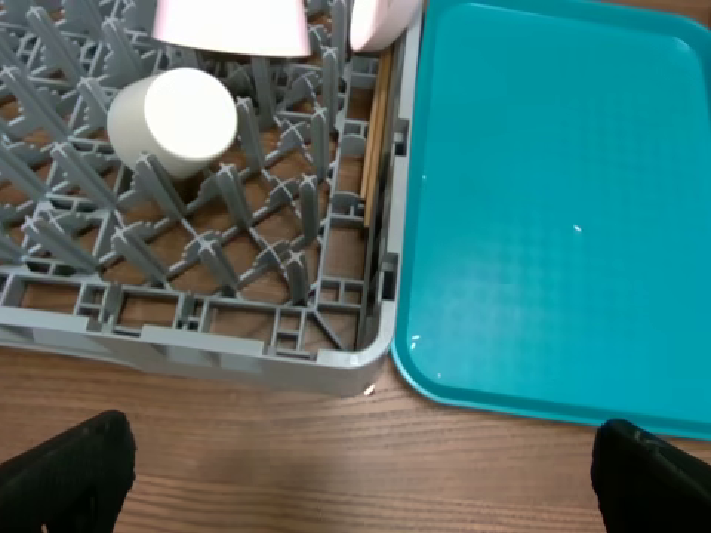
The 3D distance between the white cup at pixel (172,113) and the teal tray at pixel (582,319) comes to 0.332m.
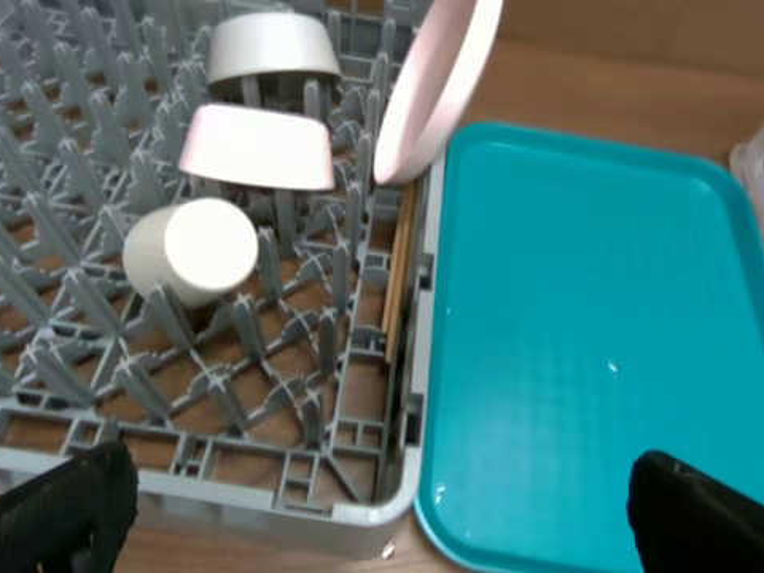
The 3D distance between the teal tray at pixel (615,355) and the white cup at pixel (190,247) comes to 0.330m.
